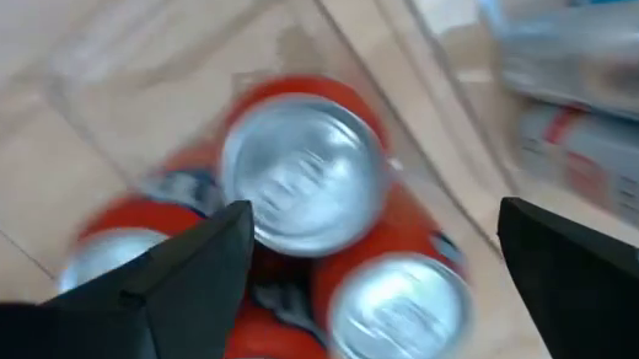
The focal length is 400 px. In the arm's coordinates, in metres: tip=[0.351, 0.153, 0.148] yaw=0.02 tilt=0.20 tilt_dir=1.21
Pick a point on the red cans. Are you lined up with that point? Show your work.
Red cans: at (304, 175)
Going straight down, the gripper lands at: (358, 189)
Gap right in the picture ~ -0.020 m
Gap up in the picture ~ 0.005 m
Picture right, in the arm's axes = (cos(yaw), sin(yaw)) = (cos(0.02), sin(0.02)) = (1.000, 0.020)
Picture up, in the arm's axes = (-sin(yaw), cos(yaw)) = (-0.020, 1.000)
Move = gap right * picture right + gap up * picture up = -0.020 * (1.000, 0.020) + 0.005 * (-0.020, 1.000) = (-0.020, 0.005) m
Goal = tip + move = (0.351, 0.153) + (-0.020, 0.005) = (0.331, 0.158) m
Distance to move = sqrt((-0.020)**2 + 0.005**2) = 0.021 m
Lined up (within 0.02 m)? 0.021 >= 0.02, so no
